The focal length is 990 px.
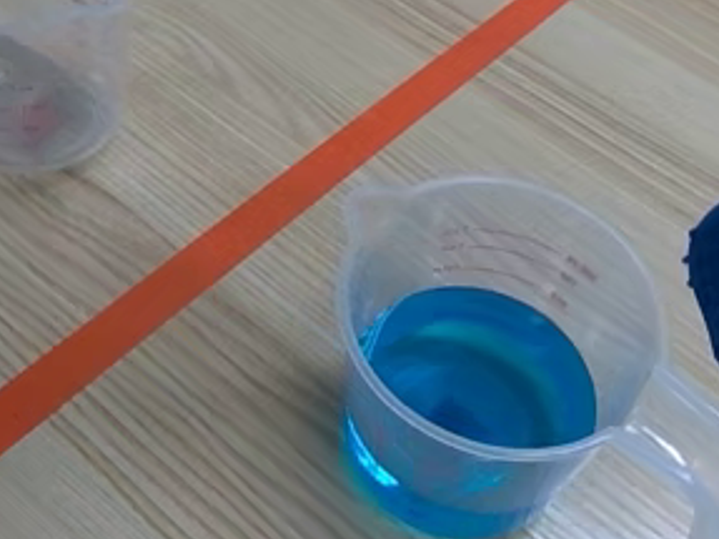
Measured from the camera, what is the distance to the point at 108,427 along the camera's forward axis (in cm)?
33.9

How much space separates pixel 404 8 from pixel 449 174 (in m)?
0.11

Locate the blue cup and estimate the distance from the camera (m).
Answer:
[487,359], 0.340 m

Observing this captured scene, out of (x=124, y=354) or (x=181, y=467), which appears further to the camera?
(x=124, y=354)

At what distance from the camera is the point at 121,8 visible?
13.47 inches

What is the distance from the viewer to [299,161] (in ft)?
1.37

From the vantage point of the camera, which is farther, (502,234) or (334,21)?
(334,21)

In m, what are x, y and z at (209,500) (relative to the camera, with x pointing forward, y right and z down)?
(0.328, -0.049, 0.075)

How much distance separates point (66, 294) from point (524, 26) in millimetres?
259

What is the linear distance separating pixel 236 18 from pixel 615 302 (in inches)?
9.87

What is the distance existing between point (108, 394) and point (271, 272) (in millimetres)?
77

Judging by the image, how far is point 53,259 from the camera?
1.237 ft

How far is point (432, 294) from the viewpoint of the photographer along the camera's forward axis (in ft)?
1.09

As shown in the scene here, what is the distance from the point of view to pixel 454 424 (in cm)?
34.0

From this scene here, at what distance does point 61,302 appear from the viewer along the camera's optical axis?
0.37 metres

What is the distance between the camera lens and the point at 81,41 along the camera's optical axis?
0.34 meters

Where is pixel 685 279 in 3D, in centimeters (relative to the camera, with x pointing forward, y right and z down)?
(40.1, 13.4, 0.4)
